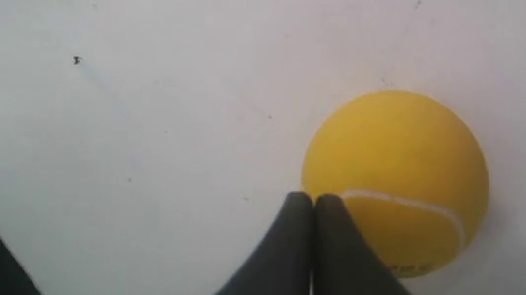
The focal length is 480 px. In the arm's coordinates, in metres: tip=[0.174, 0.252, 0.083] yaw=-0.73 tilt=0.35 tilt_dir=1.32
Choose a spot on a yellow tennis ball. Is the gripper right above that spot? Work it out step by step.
Yellow tennis ball: at (396, 179)
Where the gripper would land: (338, 176)
Gap right in the picture ≈ 0.020 m
Gap up in the picture ≈ 0.012 m
Picture right, in the arm's axes = (cos(yaw), sin(yaw)) = (cos(-0.73), sin(-0.73)) = (0.745, -0.667)
Picture up, in the arm's axes = (-sin(yaw), cos(yaw)) = (0.667, 0.745)
Move = gap right * picture right + gap up * picture up = 0.020 * (0.745, -0.667) + 0.012 * (0.667, 0.745) = (0.023, -0.004) m
New position = tip + move = (0.174, 0.252) + (0.023, -0.004) = (0.197, 0.248) m
Distance to move = sqrt(0.023^2 + (-0.004)^2) = 0.023 m
Lined up (within 0.02 m)? 0.023 >= 0.02, so no
